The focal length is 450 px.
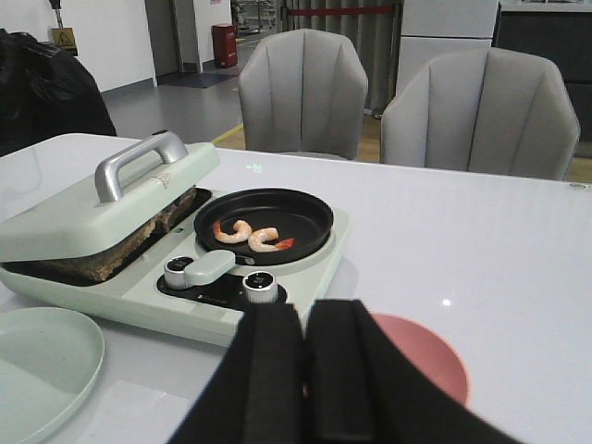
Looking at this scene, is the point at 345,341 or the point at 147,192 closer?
the point at 345,341

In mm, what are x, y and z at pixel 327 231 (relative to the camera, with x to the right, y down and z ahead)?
(38, 23, 508)

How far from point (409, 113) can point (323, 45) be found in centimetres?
64.2

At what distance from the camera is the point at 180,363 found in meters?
0.438

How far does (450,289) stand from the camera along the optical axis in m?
0.540

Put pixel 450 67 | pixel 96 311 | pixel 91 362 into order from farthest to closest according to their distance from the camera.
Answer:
pixel 450 67, pixel 96 311, pixel 91 362

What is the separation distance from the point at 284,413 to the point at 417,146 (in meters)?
1.278

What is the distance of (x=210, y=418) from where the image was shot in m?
0.072

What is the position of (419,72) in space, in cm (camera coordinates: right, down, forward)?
(34.8, -38.3, 126.4)

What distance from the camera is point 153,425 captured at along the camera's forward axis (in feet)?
1.239

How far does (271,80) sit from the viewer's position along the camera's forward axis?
5.810ft

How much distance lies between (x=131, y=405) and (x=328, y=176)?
55.8 cm

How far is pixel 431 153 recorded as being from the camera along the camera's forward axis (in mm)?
1303

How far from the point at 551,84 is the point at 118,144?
105.2 cm

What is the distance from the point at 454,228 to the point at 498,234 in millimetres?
59

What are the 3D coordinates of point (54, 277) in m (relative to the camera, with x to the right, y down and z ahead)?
(-0.246, 0.068, 0.472)

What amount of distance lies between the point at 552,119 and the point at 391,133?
0.384 metres

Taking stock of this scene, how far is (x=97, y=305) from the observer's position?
0.454m

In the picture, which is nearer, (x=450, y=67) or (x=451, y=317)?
(x=451, y=317)

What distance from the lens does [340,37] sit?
1.759 meters

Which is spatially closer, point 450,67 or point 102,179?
point 102,179

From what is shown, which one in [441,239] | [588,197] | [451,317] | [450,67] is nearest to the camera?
[451,317]

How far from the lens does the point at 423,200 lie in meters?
0.759
